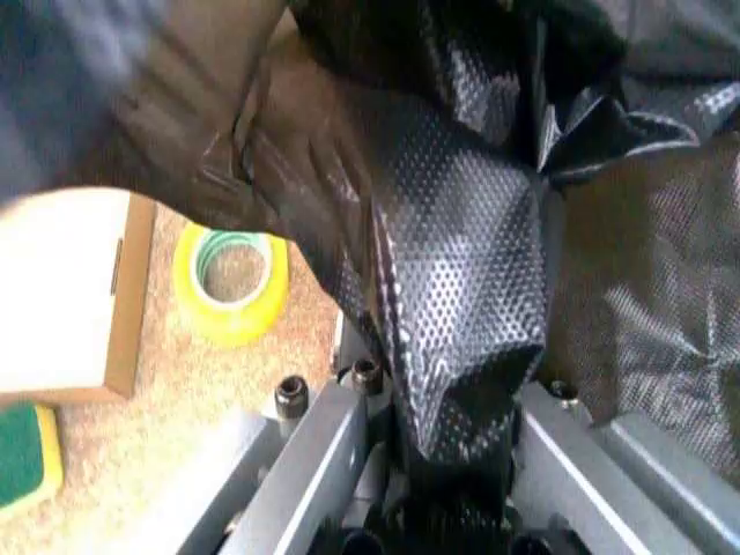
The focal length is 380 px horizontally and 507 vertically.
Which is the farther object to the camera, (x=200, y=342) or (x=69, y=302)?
(x=200, y=342)

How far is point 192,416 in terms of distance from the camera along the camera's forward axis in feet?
1.296

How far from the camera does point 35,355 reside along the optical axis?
33.8 centimetres

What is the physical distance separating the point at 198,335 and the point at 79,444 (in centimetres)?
13.2

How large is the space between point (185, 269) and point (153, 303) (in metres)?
0.058

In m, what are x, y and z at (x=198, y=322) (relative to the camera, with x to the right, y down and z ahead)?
(-0.185, 0.034, 0.405)

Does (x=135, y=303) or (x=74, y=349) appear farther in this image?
(x=135, y=303)

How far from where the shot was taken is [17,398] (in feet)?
1.110

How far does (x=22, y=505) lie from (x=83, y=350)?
0.360 ft

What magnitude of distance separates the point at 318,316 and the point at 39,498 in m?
0.288

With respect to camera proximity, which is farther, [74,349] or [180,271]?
[180,271]

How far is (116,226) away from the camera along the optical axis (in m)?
0.393

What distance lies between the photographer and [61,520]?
345 mm

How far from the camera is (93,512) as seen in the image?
1.152 feet

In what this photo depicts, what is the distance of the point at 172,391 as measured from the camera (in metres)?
0.400

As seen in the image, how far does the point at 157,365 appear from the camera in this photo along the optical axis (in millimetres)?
406

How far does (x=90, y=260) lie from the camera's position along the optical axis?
376mm

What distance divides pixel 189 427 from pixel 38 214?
22.6 cm

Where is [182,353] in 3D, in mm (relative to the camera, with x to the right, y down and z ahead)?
(-207, 61, 415)

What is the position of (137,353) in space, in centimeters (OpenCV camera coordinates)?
(-25.0, 5.9, 40.2)

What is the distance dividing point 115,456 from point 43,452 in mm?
56
